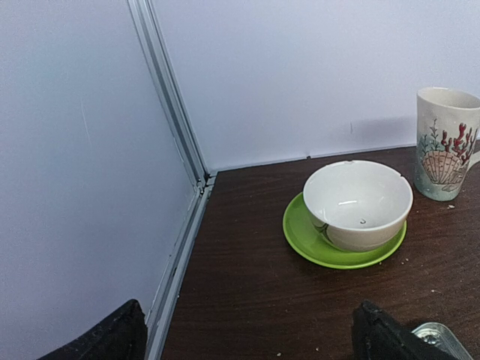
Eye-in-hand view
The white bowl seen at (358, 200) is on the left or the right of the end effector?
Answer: right
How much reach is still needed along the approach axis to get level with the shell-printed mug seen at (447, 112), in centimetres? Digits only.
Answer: 16.7
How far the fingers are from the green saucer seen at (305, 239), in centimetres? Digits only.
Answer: 20.2
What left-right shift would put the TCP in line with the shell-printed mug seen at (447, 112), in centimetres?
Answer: 22.2 right
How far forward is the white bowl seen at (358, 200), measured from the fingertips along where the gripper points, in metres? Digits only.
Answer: 0.196
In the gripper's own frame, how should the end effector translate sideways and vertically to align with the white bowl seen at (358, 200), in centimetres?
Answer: 13.5 right / 4.8 down
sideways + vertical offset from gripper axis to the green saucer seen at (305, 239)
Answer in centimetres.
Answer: 6.6 right / 8.5 down
